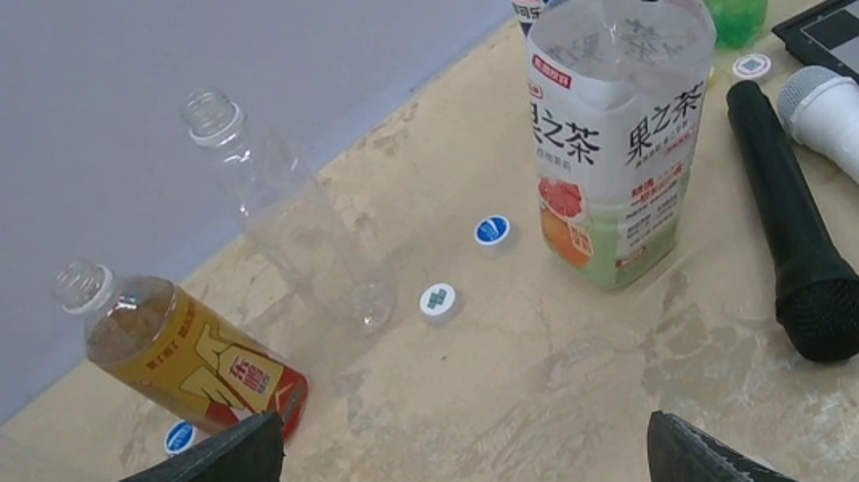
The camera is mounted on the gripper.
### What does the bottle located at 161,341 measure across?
Approx. 0.066 meters.

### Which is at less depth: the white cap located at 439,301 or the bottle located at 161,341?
The bottle.

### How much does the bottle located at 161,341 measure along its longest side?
Approx. 0.181 meters.

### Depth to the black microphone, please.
Approx. 0.332 meters.

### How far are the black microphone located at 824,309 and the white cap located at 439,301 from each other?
Approx. 0.257 meters.

